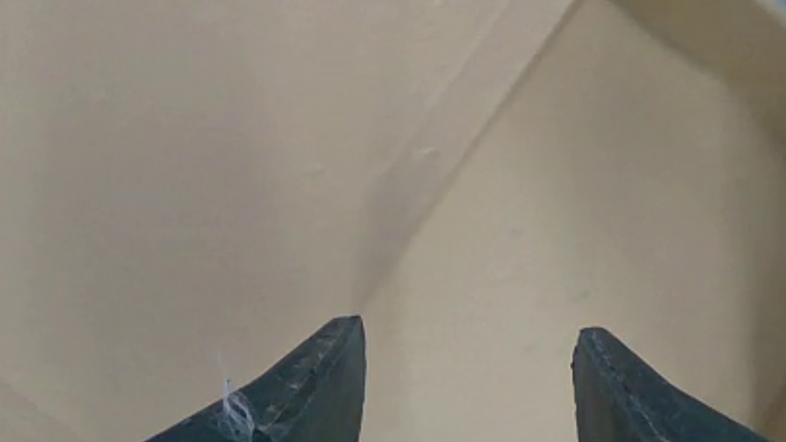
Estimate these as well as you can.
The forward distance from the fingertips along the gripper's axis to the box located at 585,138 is 15 cm.
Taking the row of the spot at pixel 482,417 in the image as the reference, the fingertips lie above it.
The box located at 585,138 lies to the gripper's right.
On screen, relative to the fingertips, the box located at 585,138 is higher.
